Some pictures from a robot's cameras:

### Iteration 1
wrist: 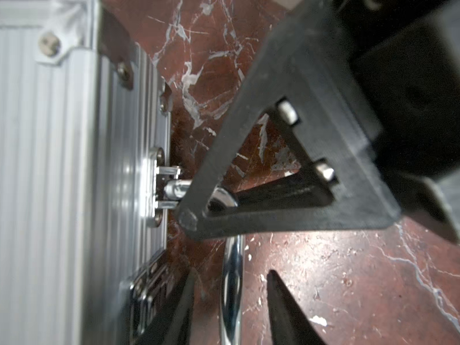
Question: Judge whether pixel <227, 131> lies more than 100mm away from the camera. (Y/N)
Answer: N

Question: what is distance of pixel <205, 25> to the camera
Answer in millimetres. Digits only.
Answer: 132

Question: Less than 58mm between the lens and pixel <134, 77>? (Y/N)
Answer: N

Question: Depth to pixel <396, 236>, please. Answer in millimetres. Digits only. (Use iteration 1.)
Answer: 128

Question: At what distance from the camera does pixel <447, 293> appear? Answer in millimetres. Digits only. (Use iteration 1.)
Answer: 127


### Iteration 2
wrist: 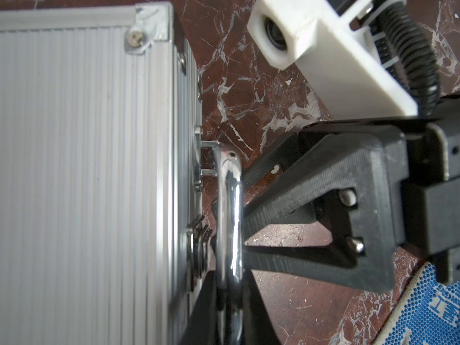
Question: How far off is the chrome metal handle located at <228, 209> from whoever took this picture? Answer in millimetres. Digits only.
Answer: 80

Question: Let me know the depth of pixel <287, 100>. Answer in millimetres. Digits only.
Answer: 207

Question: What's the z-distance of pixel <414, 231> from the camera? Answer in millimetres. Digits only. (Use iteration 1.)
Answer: 128

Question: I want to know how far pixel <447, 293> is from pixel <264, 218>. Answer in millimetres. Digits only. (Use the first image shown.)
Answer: 151

